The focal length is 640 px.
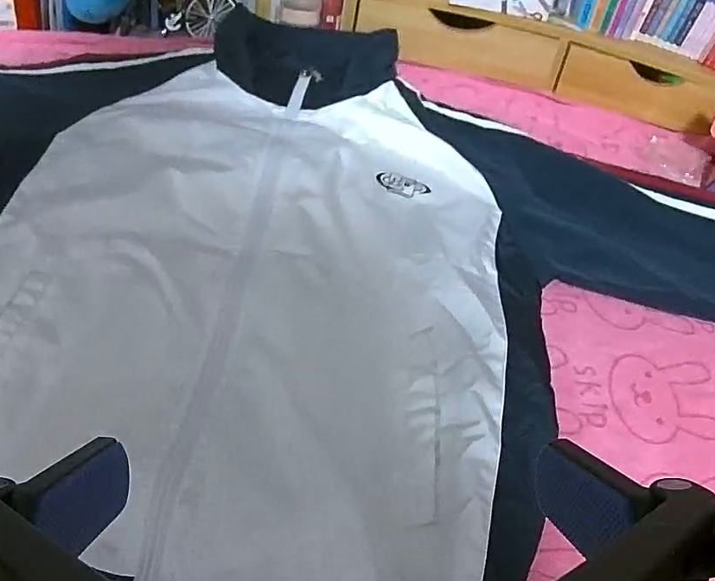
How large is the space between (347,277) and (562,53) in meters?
0.421

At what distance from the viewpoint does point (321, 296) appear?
1.414 ft

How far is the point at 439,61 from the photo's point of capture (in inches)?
27.71

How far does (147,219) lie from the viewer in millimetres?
457

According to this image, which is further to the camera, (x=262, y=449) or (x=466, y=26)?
(x=466, y=26)

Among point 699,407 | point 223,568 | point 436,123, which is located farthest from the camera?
point 436,123

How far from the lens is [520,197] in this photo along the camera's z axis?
0.547 metres

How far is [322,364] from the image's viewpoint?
15.54 inches

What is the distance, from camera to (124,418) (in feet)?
1.137

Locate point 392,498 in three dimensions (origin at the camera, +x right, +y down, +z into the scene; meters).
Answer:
(0.020, 0.114, 0.341)

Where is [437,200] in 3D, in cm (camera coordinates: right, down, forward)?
(6.5, -7.3, 52.0)

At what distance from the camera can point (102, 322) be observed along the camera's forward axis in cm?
38.8

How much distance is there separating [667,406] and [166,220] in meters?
0.394

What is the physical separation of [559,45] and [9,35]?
647mm

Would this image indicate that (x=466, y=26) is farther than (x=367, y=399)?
Yes

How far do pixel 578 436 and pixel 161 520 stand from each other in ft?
0.874

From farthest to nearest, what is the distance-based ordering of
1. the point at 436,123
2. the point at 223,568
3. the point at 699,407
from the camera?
1. the point at 436,123
2. the point at 699,407
3. the point at 223,568

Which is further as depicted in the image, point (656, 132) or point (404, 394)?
point (656, 132)

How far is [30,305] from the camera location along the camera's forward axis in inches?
15.26

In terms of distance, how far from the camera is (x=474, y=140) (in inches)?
22.88

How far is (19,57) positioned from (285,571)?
61.7cm

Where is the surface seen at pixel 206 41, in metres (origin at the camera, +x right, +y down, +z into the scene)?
(-0.164, -0.274, 0.658)

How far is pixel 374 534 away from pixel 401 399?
8.9 cm
